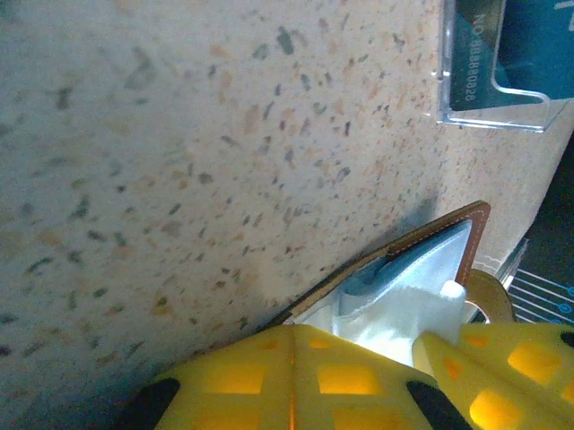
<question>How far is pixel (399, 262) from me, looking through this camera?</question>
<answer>About 11.5 cm.</answer>
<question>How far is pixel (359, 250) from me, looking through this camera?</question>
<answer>About 11.5 cm.</answer>
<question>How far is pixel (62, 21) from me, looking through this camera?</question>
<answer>About 3.8 cm.</answer>
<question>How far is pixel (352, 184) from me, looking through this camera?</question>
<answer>About 9.6 cm.</answer>
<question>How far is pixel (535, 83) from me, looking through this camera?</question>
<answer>About 10.5 cm.</answer>
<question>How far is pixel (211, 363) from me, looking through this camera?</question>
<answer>About 6.9 cm.</answer>
